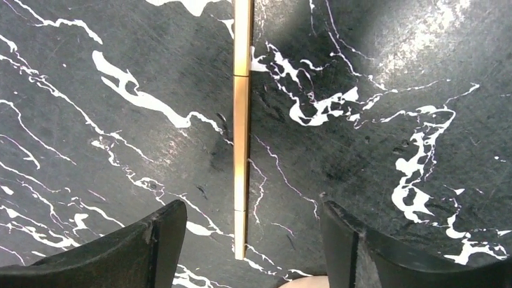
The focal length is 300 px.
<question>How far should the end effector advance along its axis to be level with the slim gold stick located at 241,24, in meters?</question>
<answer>0.041 meters.</answer>
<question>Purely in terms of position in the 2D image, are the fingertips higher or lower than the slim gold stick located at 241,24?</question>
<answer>Lower.</answer>
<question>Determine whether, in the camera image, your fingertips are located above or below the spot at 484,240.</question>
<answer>Above.</answer>
